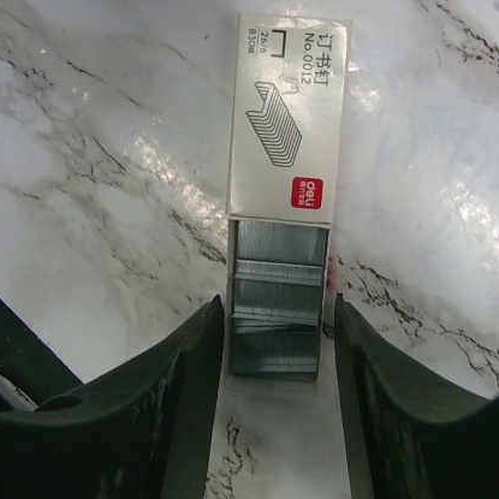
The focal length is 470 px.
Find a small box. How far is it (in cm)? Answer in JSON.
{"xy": [291, 57], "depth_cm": 12.6}
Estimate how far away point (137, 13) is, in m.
0.141
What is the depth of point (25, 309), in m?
0.161
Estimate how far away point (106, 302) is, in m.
0.159
